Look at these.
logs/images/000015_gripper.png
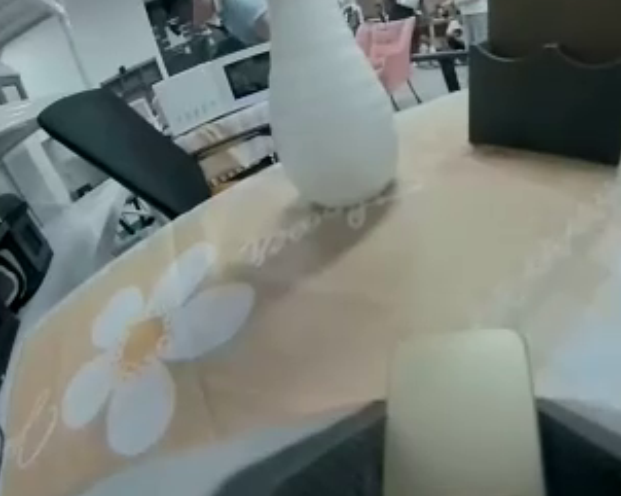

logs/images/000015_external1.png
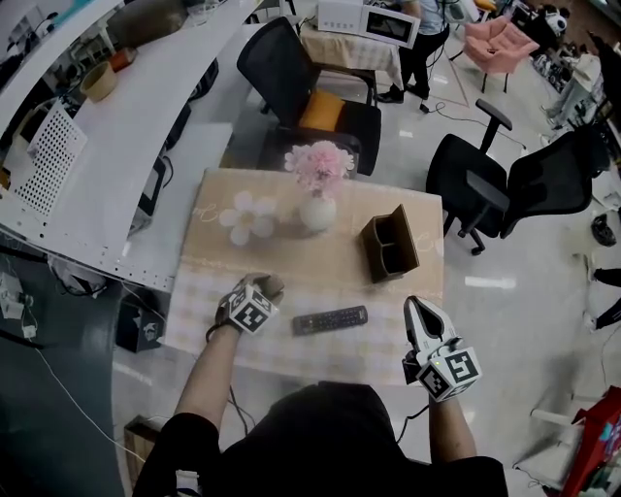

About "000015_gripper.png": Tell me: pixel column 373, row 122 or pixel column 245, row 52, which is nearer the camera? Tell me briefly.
Pixel column 373, row 122.
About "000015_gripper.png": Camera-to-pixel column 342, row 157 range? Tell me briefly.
It's about 23.0 cm away.
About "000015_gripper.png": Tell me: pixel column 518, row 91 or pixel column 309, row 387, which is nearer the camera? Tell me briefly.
Pixel column 309, row 387.
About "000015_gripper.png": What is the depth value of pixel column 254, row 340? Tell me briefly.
About 19.7 cm from the camera.
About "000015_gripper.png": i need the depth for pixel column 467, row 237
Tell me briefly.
18.8 cm from the camera.
